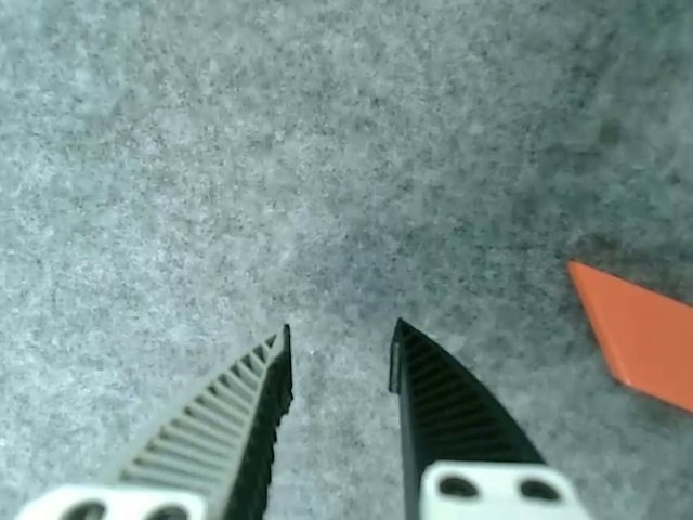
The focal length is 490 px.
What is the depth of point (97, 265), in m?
0.15
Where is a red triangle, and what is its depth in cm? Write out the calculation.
Position in the image: (643, 327)
Endpoints: (615, 376), (649, 291)
Span in the image = sqrt((649 - 615)**2 + (376 - 291)**2) = 92 px
Physical span ~ 2.4 cm
Depth = focal length * physical span / span in the image = 490 * 2.4 / 92 = 12.8 cm
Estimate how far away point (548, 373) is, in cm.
14.2
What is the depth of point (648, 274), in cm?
13.5
